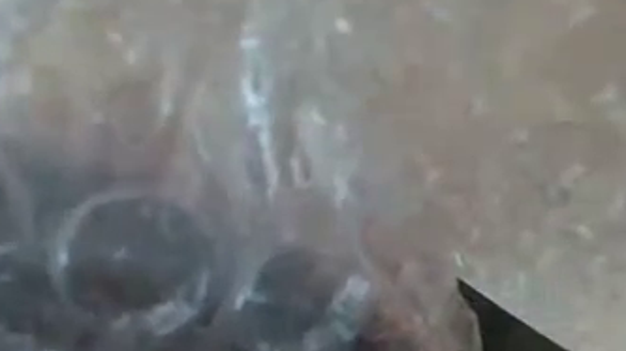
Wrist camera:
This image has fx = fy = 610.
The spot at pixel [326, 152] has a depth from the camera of 6.1 inches.
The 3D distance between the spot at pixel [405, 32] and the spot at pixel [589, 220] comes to 2.8 inches.
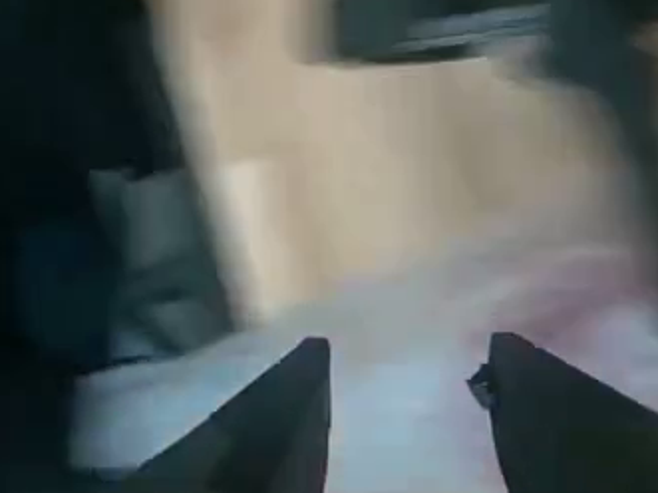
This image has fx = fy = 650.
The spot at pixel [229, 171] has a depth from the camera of 13.7 inches.
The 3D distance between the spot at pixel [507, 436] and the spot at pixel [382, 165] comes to 8.9 inches.
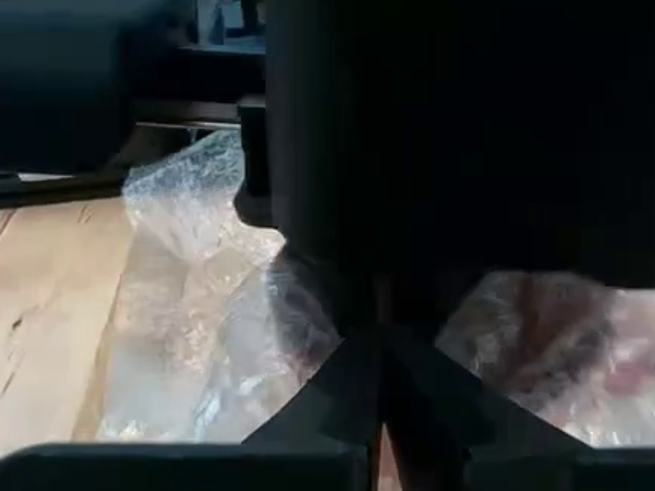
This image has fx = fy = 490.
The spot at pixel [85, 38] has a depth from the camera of 3.6 inches.
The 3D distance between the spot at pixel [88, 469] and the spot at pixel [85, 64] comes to 3.2 inches.
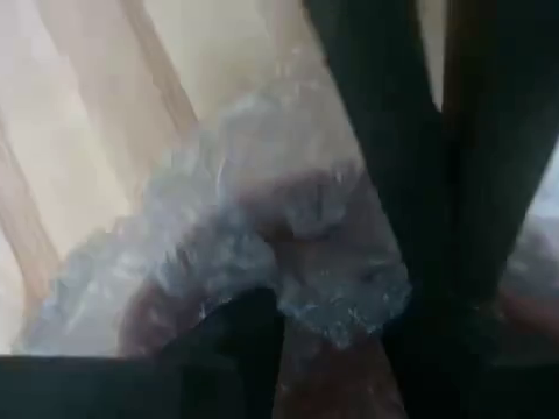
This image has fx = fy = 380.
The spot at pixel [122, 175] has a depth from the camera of 5.9 inches.
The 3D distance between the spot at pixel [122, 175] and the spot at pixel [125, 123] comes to 0.8 inches.
